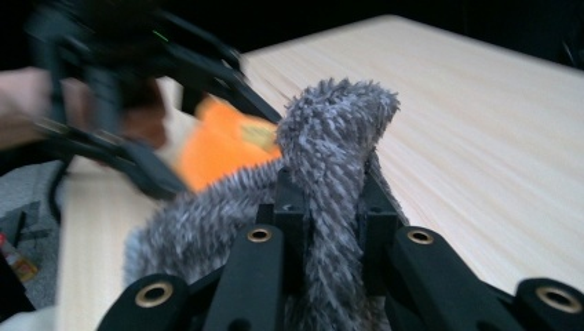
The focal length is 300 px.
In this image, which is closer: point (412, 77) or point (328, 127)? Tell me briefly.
Between point (328, 127) and point (412, 77), the nearer to the camera turns out to be point (328, 127).

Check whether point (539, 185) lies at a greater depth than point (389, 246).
yes

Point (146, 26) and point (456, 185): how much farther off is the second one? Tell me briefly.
The front-to-back separation from point (146, 26) back to point (456, 185) is 7.4 centimeters.

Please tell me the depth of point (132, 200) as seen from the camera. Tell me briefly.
From where the picture was taken, point (132, 200) is about 27.7 centimeters away.

